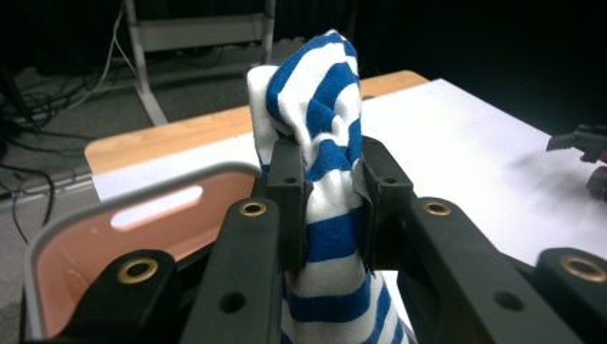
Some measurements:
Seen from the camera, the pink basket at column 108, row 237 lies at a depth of 26.9cm.
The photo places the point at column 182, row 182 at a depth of 29.0cm.
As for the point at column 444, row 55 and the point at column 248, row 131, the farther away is the point at column 444, row 55.
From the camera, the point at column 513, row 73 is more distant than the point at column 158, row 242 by 70.1cm.
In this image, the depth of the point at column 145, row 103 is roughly 163.8cm.
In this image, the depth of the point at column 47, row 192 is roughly 118.7cm.
